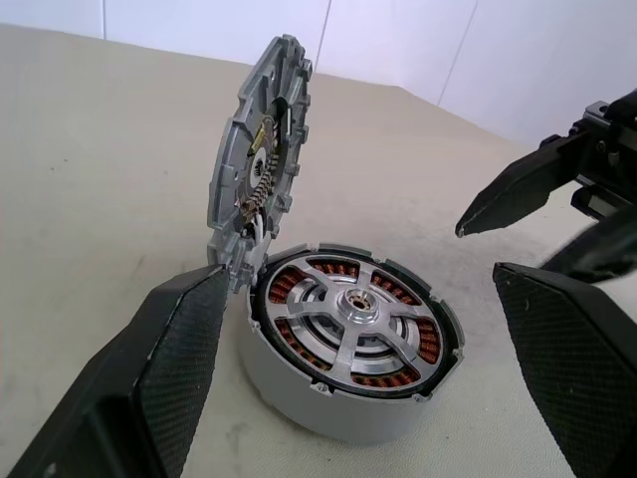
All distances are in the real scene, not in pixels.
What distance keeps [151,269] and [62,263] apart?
0.131ft

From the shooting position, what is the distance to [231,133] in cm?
10.1

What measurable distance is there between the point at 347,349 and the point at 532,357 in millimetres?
74

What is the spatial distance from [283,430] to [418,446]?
53 millimetres

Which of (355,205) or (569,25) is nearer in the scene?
(355,205)

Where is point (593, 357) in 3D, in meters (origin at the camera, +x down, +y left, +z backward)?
(0.020, -0.047, -0.066)

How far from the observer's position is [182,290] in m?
0.076

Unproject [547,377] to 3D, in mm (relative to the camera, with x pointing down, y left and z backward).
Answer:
(28, -47, -79)

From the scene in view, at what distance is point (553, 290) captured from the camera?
78mm

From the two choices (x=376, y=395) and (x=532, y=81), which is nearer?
(x=376, y=395)

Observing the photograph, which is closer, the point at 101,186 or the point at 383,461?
the point at 383,461

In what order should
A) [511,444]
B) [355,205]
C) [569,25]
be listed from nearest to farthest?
[511,444], [355,205], [569,25]

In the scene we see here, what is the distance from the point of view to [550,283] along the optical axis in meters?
0.081

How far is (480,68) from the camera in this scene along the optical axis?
0.813 m

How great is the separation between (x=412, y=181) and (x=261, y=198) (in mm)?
253

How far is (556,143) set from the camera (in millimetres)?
183

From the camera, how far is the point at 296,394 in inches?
5.33

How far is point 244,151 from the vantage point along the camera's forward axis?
110mm

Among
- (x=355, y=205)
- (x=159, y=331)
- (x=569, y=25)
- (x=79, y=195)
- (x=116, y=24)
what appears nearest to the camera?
(x=159, y=331)

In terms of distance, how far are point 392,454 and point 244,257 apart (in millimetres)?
92

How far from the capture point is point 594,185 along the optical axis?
0.589 feet

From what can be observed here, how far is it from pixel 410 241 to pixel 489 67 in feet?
2.320

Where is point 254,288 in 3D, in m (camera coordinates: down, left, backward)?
(0.020, 0.026, -0.162)
